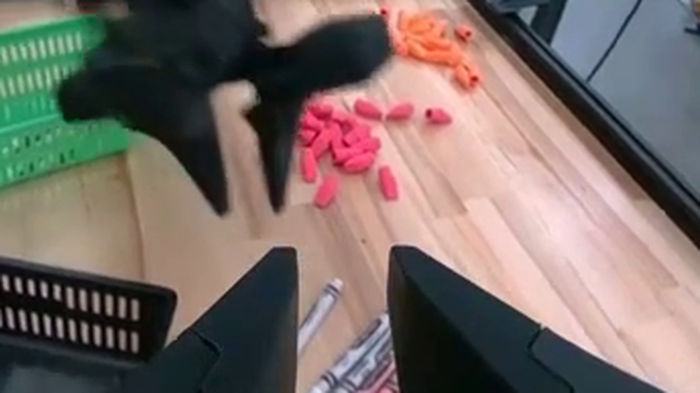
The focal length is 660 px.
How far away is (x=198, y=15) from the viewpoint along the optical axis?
11.11 inches

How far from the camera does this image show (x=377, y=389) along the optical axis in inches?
14.51

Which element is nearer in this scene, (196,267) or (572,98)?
(196,267)

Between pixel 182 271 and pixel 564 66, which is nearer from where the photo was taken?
pixel 182 271

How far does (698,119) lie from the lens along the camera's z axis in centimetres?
218.2

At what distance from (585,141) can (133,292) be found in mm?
408

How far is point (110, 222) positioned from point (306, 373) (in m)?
0.16

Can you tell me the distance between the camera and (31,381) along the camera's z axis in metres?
0.34

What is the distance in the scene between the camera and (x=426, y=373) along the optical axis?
0.296 ft

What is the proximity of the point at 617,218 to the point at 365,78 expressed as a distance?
28.8cm

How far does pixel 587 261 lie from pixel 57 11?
495 millimetres

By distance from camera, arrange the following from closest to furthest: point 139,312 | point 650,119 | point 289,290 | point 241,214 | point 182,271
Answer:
point 289,290 → point 139,312 → point 182,271 → point 241,214 → point 650,119

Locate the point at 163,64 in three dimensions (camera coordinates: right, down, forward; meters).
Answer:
(-0.080, -0.057, 0.274)

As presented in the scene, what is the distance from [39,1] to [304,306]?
40.8cm

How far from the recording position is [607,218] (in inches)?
20.18

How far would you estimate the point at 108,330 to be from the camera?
34.3 centimetres

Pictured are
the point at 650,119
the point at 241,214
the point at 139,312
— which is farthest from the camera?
the point at 650,119

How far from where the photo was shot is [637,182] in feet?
1.80

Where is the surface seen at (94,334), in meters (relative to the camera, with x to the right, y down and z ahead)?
(-0.137, 0.074, 0.345)

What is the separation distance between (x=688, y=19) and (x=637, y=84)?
0.67 metres

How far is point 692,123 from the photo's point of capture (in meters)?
2.17

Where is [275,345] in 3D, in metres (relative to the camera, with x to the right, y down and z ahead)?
(-0.008, 0.016, 0.074)
